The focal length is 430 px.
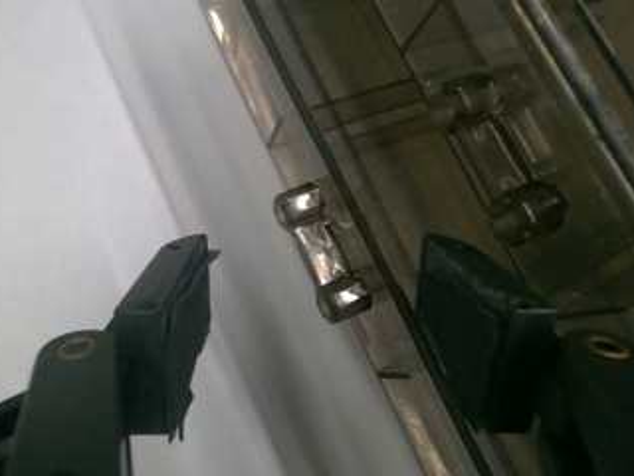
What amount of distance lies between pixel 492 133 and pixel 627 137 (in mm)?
23

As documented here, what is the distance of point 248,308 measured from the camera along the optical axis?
0.148 m

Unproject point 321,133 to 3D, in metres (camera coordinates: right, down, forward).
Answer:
(0.001, -0.036, 0.149)

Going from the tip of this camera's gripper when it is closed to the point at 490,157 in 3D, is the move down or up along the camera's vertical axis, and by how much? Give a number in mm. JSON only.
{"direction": "up", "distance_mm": 23}

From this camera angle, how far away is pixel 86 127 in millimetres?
148

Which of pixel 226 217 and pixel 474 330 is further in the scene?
pixel 226 217

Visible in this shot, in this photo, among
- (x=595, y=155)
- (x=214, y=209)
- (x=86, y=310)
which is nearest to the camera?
(x=595, y=155)

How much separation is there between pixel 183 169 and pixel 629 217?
5.11 inches

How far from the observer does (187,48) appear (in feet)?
0.554

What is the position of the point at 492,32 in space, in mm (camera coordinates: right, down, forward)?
(34, -40, 86)

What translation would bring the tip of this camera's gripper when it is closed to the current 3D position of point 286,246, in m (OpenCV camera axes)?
(-0.010, -0.003, 0.046)

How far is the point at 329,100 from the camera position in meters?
0.142

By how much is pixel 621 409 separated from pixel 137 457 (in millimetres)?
122

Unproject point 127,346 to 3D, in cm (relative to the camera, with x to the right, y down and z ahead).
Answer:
(-3.0, 1.7, 6.5)

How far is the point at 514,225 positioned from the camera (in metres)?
0.086

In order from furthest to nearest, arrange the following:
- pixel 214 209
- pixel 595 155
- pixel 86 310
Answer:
pixel 214 209 → pixel 86 310 → pixel 595 155

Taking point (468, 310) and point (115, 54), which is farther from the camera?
point (115, 54)

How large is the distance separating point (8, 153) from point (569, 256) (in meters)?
0.166

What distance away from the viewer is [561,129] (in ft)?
0.264

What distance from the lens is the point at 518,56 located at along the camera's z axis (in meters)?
0.083

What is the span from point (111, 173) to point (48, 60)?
2.01 inches

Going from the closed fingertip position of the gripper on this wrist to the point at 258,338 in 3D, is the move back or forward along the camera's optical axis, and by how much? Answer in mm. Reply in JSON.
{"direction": "forward", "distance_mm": 34}

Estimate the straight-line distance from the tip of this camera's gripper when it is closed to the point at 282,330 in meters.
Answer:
0.046

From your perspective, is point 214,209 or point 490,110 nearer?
point 490,110

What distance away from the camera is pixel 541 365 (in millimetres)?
73

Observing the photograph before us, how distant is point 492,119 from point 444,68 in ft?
0.058

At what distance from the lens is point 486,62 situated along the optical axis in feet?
0.292
